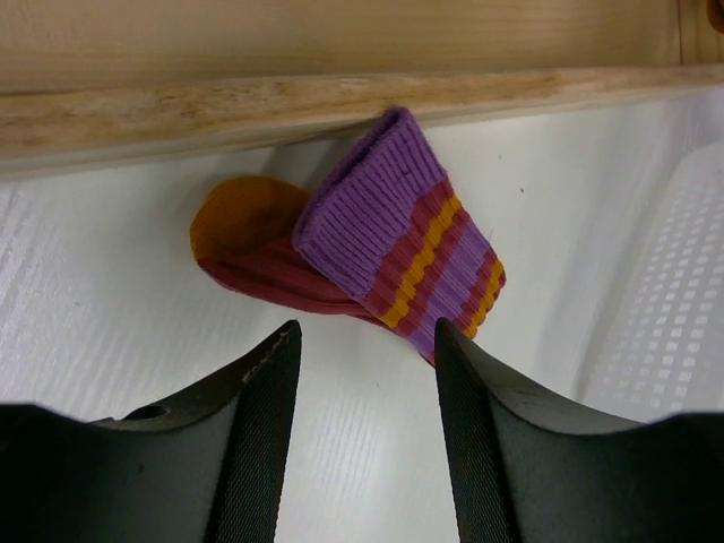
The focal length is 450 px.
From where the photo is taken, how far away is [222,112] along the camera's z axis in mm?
140

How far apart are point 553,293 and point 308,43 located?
0.236 m

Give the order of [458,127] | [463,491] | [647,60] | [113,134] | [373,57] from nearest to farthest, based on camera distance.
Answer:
[463,491] < [113,134] < [373,57] < [458,127] < [647,60]

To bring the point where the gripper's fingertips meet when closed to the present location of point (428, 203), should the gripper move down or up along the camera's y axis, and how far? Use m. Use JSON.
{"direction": "up", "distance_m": 0.051}

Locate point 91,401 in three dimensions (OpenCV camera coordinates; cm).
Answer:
(-10.4, 4.8, 16.5)

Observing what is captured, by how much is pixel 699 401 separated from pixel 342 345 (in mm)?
220

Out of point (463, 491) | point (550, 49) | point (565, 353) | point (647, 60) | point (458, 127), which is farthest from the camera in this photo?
point (647, 60)

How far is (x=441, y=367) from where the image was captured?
5.13 inches

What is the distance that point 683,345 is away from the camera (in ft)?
0.970

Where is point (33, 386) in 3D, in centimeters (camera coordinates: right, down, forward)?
(-11.8, 4.0, 15.5)

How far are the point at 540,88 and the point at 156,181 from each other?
0.622 feet

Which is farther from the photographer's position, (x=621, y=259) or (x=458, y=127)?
(x=621, y=259)

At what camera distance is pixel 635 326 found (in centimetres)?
34.1

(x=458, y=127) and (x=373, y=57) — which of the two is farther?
(x=458, y=127)

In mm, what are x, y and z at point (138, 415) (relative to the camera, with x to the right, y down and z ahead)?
(-38, 24, 73)

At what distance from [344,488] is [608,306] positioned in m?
0.266

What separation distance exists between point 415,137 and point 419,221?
39 millimetres

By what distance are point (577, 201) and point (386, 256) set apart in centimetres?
21.5

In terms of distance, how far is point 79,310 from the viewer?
0.162m

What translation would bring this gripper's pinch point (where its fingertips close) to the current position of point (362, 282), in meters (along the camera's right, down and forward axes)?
(-0.001, -0.015, 0.037)

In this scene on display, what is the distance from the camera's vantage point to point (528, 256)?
307 millimetres

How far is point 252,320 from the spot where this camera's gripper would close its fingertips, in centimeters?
7.0

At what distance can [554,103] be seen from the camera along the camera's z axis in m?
0.253

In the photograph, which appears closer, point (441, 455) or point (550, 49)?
point (441, 455)

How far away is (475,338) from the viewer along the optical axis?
280mm

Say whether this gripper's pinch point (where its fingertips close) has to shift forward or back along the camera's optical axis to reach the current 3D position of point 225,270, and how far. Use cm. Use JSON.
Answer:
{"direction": "forward", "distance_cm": 3.3}

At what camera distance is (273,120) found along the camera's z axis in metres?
0.150
